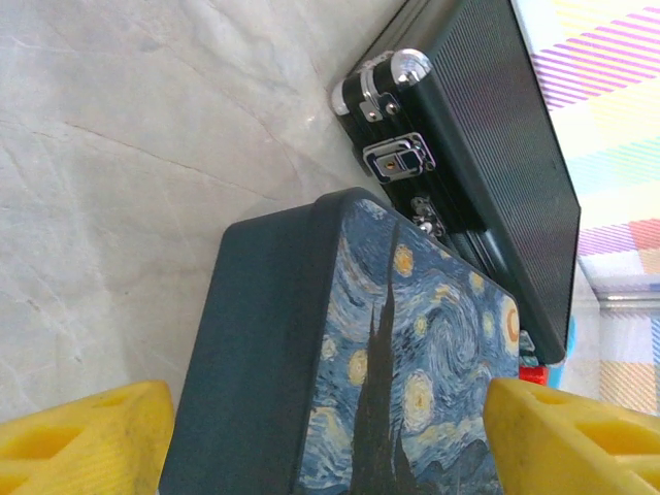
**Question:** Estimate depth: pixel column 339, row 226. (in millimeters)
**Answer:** 138 millimeters

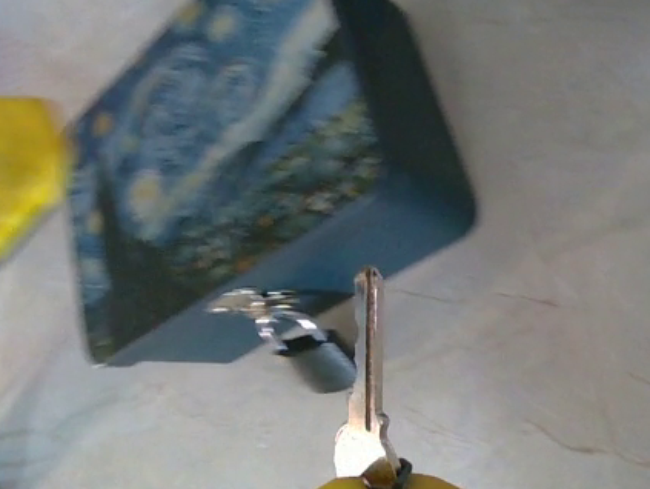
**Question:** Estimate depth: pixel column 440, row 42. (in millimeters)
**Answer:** 274 millimeters

